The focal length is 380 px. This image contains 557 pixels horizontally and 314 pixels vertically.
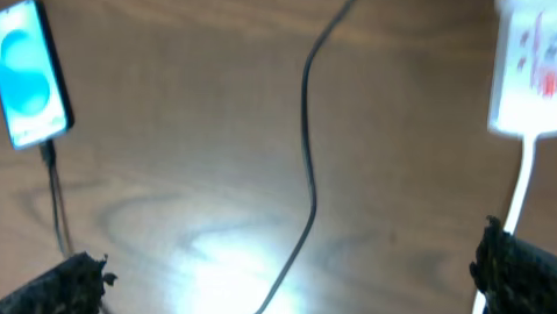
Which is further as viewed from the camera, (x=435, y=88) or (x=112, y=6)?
(x=112, y=6)

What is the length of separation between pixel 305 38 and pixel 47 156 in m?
0.31

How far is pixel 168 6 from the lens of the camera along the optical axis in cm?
39.0

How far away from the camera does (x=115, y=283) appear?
0.40 metres

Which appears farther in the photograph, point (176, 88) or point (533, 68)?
point (176, 88)

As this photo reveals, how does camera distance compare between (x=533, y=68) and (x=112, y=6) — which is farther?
(x=112, y=6)

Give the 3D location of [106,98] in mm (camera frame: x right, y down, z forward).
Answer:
(-186, -64, 401)

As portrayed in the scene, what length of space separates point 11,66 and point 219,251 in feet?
1.01

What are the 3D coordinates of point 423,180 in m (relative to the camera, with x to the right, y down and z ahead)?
(0.136, 0.022, 0.357)

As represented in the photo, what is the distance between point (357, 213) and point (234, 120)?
5.97 inches

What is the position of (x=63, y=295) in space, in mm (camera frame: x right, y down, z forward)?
(-45, 29, 79)

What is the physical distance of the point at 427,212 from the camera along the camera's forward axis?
0.36 meters

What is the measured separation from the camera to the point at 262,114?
0.38m

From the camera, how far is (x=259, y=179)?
37.9 centimetres

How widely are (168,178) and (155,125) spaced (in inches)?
2.28

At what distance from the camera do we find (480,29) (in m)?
0.35

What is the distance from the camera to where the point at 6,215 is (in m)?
0.42

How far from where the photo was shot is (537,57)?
31.8cm

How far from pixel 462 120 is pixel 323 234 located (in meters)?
0.17

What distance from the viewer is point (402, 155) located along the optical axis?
1.180 ft

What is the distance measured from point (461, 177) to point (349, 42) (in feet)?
0.54
